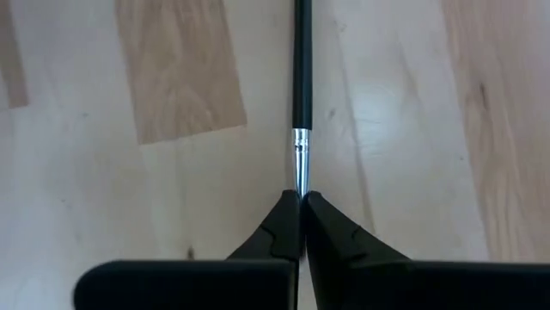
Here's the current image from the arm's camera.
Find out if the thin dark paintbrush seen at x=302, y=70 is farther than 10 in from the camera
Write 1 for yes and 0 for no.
0
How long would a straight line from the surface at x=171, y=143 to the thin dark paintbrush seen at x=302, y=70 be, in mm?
Around 62 mm, point to point.
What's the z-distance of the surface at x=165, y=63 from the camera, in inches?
Around 4.6 in.
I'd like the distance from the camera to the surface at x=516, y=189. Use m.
Approximately 0.113 m.
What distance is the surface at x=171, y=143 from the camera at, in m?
Estimated at 0.117 m.
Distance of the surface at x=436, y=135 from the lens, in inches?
Around 4.5 in.
